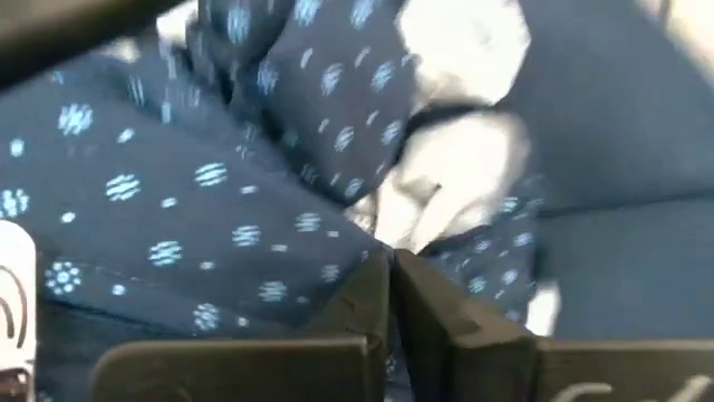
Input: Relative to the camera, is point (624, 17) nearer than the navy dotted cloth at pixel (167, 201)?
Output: No.
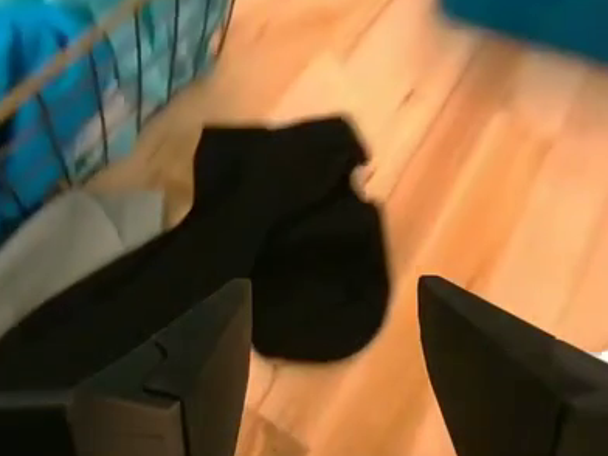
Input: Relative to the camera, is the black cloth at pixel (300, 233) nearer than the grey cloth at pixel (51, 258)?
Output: No.
